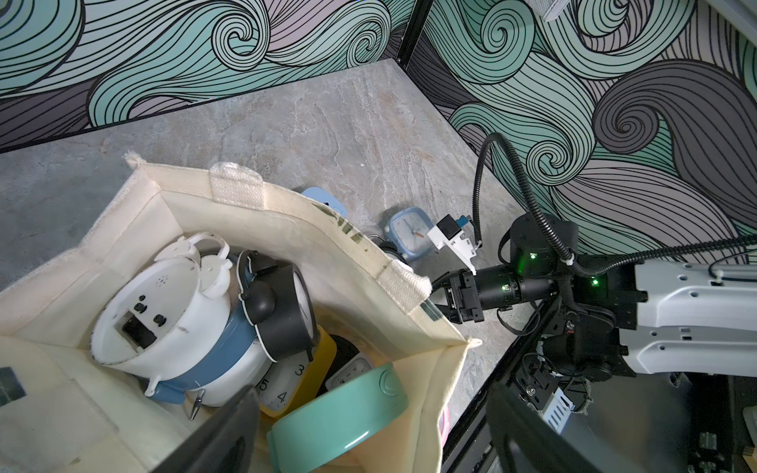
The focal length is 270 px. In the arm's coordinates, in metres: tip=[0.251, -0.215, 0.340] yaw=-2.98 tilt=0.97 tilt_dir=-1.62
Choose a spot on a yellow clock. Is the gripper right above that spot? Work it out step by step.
Yellow clock: at (318, 365)
Going straight down, the gripper lands at: (312, 387)
Error right in the picture ≈ 0.006 m
Error up in the picture ≈ 0.021 m
Picture right, in the arm's axes = (cos(yaw), sin(yaw)) = (cos(-2.98), sin(-2.98)) = (-0.987, -0.161)
Picture up, in the arm's axes = (-sin(yaw), cos(yaw)) = (0.161, -0.987)
Move = error right × picture right + error up × picture up = 0.006 × (-0.987, -0.161) + 0.021 × (0.161, -0.987) = (-0.003, -0.022) m
Goal = tip + move = (0.251, -0.215) + (-0.003, -0.022) = (0.248, -0.237) m
Length of the move = √((-0.003)² + (-0.022)²) = 0.022 m
Lined up (within 0.02 m)? 0.022 ≥ 0.02, so no
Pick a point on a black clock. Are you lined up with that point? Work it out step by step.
Black clock: at (282, 312)
Going straight down, the gripper lands at: (312, 387)
Error right in the picture ≈ -0.039 m
Error up in the picture ≈ 0.058 m
Picture right, in the arm's axes = (cos(yaw), sin(yaw)) = (cos(-2.98), sin(-2.98)) = (-0.987, -0.161)
Picture up, in the arm's axes = (-sin(yaw), cos(yaw)) = (0.161, -0.987)
Move = error right × picture right + error up × picture up = -0.039 × (-0.987, -0.161) + 0.058 × (0.161, -0.987) = (0.048, -0.051) m
Goal = tip + move = (0.251, -0.215) + (0.048, -0.051) = (0.299, -0.266) m
Length of the move = √(0.048² + (-0.051)²) = 0.070 m
Lined up (within 0.02 m)? 0.070 ≥ 0.02, so no
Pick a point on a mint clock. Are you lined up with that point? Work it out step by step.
Mint clock: at (340, 412)
Going straight down, the gripper lands at: (312, 387)
Error right in the picture ≈ 0.014 m
Error up in the picture ≈ -0.016 m
Picture right, in the arm's axes = (cos(yaw), sin(yaw)) = (cos(-2.98), sin(-2.98)) = (-0.987, -0.161)
Picture up, in the arm's axes = (-sin(yaw), cos(yaw)) = (0.161, -0.987)
Move = error right × picture right + error up × picture up = 0.014 × (-0.987, -0.161) + (-0.016) × (0.161, -0.987) = (-0.016, 0.014) m
Goal = tip + move = (0.251, -0.215) + (-0.016, 0.014) = (0.235, -0.201) m
Length of the move = √((-0.016)² + 0.014²) = 0.021 m
Lined up (within 0.02 m)? 0.021 ≥ 0.02, so no
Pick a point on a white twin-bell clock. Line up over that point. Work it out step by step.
White twin-bell clock: at (164, 302)
Going straight down, the gripper lands at: (312, 387)
Error right in the picture ≈ -0.129 m
Error up in the picture ≈ 0.056 m
Picture right, in the arm's axes = (cos(yaw), sin(yaw)) = (cos(-2.98), sin(-2.98)) = (-0.987, -0.161)
Picture up, in the arm's axes = (-sin(yaw), cos(yaw)) = (0.161, -0.987)
Move = error right × picture right + error up × picture up = -0.129 × (-0.987, -0.161) + 0.056 × (0.161, -0.987) = (0.136, -0.035) m
Goal = tip + move = (0.251, -0.215) + (0.136, -0.035) = (0.387, -0.250) m
Length of the move = √(0.136² + (-0.035)²) = 0.140 m
Lined up already (within 0.02 m)? 0.140 ≥ 0.02, so no
